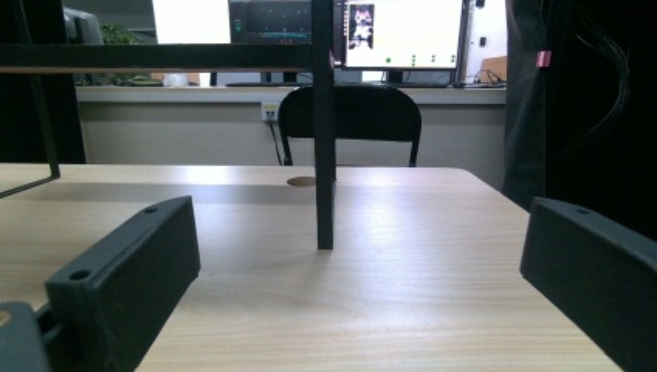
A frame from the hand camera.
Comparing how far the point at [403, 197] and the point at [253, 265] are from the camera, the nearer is the point at [253, 265].
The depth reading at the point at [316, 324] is 19.3 centimetres.
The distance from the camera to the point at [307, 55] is 23.5 centimetres.
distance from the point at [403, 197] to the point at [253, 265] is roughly 21.8 centimetres
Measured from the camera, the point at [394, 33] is 169.6 centimetres away.
